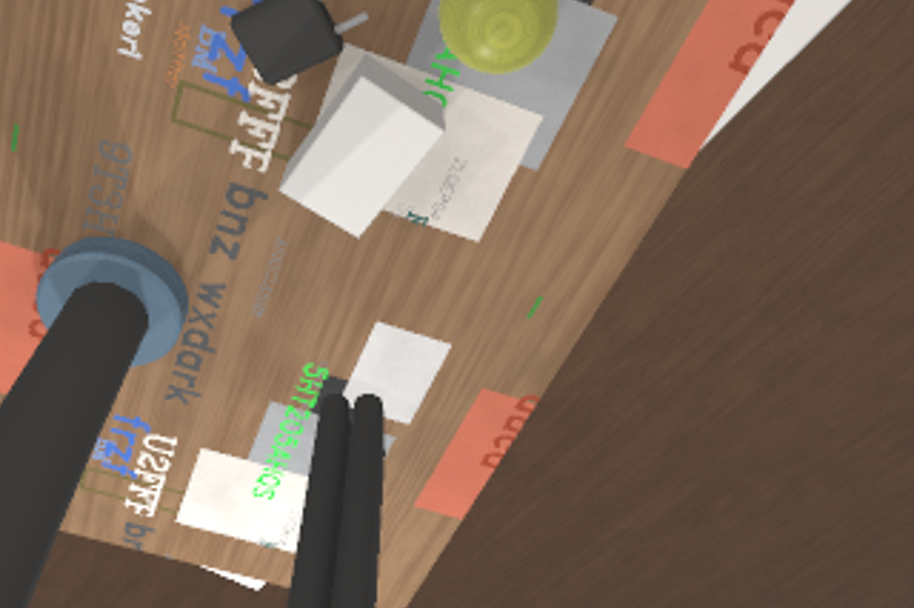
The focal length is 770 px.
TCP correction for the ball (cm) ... right: 4.6, up: 1.7
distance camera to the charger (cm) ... 38.5
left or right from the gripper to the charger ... left
